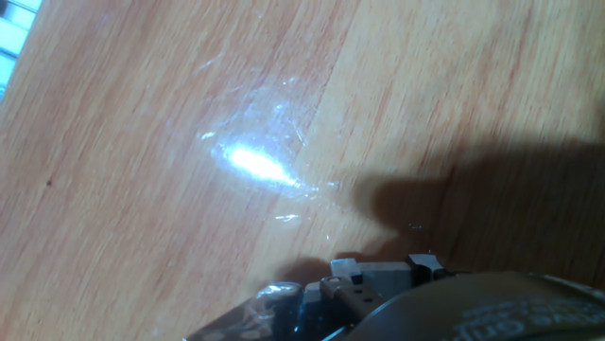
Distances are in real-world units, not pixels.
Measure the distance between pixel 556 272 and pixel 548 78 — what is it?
108 millimetres

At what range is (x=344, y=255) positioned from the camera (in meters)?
0.241

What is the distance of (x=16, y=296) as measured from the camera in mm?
242

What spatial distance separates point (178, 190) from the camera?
0.241 m

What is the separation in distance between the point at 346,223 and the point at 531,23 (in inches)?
5.93

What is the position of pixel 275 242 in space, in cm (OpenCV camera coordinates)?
(-1.9, 3.9, 24.1)

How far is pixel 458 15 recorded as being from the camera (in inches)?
9.37

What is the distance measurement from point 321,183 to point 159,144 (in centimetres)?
9.4

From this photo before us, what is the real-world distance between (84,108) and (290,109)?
0.115 meters

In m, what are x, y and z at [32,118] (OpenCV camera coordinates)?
(-0.155, -0.030, 0.241)

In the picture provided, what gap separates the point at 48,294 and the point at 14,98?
0.112 meters

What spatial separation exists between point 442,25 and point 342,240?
13.2 cm

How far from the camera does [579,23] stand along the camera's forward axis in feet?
0.778

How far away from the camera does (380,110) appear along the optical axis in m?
0.239

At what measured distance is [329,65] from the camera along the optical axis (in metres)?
0.239

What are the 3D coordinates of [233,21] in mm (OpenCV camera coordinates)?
(-42, -85, 239)

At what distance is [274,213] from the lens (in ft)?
0.790

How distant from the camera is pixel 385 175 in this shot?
240 millimetres
